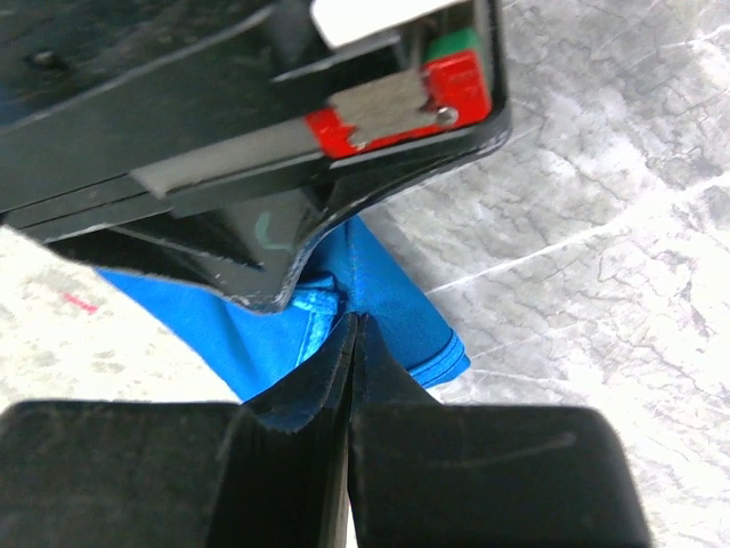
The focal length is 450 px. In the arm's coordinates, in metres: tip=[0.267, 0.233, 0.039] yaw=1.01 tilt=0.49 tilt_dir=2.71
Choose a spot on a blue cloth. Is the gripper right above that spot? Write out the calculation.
Blue cloth: pixel (350, 274)
Where the gripper would land: (365, 292)
Offset right in the picture: about -0.003 m
Offset up in the picture: about 0.017 m
Picture right, in the arm's axes = (cos(yaw), sin(yaw)) = (cos(1.01), sin(1.01)) = (0.532, 0.847)
Picture up, in the arm's axes = (-sin(yaw), cos(yaw)) = (-0.847, 0.532)
Move = offset right * picture right + offset up * picture up = -0.003 * (0.532, 0.847) + 0.017 * (-0.847, 0.532) = (-0.016, 0.007) m
Goal = tip + move = (0.267, 0.233) + (-0.016, 0.007) = (0.251, 0.240) m
Distance to move = sqrt((-0.016)^2 + 0.007^2) = 0.017 m
Lined up (within 0.02 m)? 0.017 < 0.02, so yes
